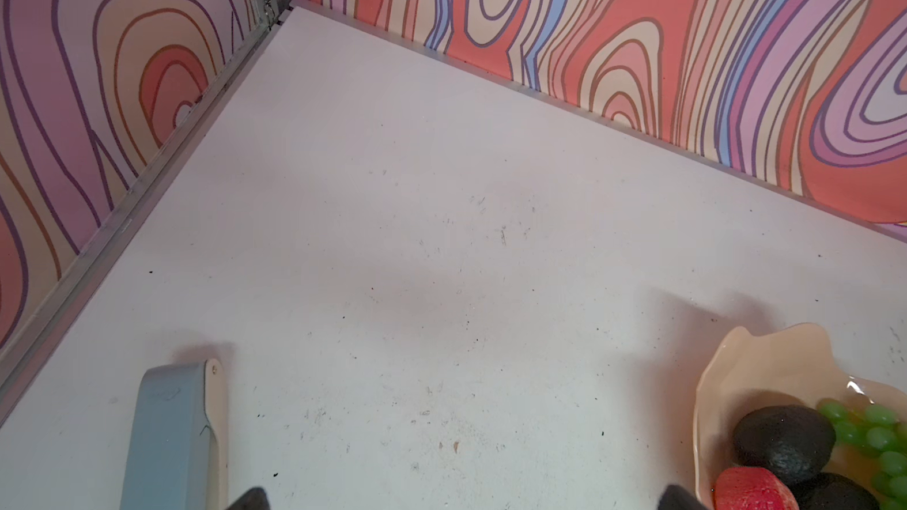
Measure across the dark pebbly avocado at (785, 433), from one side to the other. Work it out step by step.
Actual size: about 6.4 cm
Edge pixels: (769, 470), (799, 405)
Size in the image = sqrt((799 - 769)^2 + (470 - 405)^2) = 72 px
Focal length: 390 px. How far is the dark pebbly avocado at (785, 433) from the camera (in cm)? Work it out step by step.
Depth = focal length * actual size / size in the image = 390 * 6.4 / 72 = 34.7 cm
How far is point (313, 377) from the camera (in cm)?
31.2
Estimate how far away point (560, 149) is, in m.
0.47
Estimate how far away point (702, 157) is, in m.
0.55
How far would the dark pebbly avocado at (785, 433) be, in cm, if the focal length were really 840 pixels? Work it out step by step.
Depth = focal length * actual size / size in the image = 840 * 6.4 / 72 = 74.7 cm
